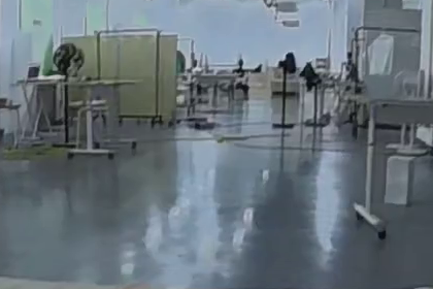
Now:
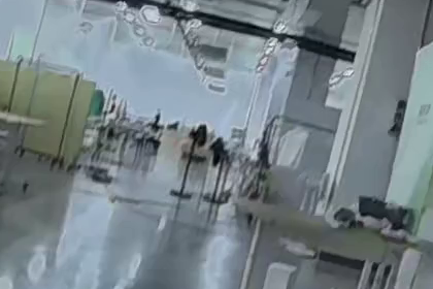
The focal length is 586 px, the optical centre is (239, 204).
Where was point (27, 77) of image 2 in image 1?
[109, 46]
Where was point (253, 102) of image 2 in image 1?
[330, 28]
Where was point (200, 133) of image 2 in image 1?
[288, 62]
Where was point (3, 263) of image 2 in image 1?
[127, 220]
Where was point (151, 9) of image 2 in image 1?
out of view
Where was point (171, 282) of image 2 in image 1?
[296, 194]
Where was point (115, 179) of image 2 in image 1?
[216, 124]
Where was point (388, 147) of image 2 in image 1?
out of view
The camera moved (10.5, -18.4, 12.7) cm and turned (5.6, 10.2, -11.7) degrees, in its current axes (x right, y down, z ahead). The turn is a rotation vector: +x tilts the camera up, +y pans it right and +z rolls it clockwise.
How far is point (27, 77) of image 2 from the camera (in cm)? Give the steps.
Same point in image 1: (109, 46)
Lens distortion: too large to triangulate
Estimated depth ≈ 657.6 cm
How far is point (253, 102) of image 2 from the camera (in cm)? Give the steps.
Same point in image 1: (330, 28)
Lens distortion: too large to triangulate
Estimated depth ≈ 712.6 cm
